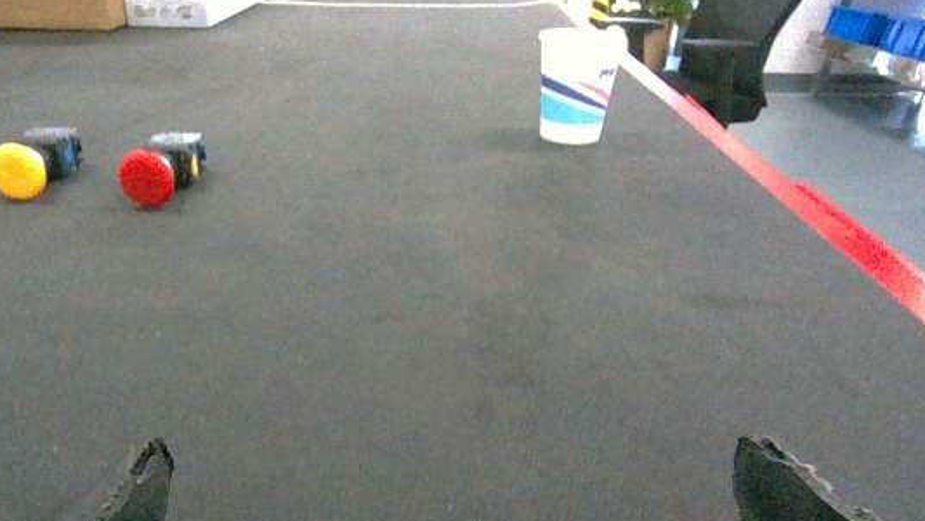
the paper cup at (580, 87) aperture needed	6 centimeters
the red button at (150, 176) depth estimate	49 centimeters
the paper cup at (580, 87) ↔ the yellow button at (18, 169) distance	47 centimeters
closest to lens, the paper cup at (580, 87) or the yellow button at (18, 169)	the yellow button
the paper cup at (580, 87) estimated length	10 centimeters
